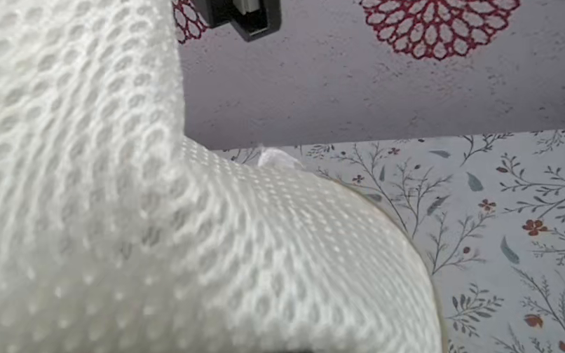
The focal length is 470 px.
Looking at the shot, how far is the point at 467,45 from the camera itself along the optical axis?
62.3cm

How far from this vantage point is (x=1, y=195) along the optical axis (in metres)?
0.071

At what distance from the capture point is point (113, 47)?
8.1 cm

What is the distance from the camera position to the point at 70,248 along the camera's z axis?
7.3 cm

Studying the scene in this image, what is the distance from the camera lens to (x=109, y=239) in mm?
74

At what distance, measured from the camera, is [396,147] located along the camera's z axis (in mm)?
668

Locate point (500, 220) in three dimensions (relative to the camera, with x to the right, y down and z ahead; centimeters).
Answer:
(21.3, 3.5, 54.8)

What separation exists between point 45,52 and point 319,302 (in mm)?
64

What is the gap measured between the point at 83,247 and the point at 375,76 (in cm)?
64.1

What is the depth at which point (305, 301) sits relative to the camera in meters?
0.090

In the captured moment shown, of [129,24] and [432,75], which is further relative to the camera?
[432,75]

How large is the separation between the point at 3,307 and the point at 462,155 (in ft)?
2.011

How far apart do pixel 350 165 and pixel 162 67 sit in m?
0.585

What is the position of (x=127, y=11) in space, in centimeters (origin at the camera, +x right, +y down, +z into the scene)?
(-3.0, -3.0, 8.4)

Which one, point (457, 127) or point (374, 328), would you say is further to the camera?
point (457, 127)

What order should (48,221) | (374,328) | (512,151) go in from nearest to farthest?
(48,221) → (374,328) → (512,151)

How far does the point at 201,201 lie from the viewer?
7.8 cm

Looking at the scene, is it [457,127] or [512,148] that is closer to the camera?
[512,148]

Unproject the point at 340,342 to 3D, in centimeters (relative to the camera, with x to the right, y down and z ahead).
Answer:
(0.9, 2.7, 9.5)

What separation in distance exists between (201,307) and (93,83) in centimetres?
4.0

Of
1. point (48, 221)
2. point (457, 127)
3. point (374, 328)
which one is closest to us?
point (48, 221)

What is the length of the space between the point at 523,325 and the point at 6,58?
0.477m

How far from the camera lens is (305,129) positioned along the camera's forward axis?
2.510ft
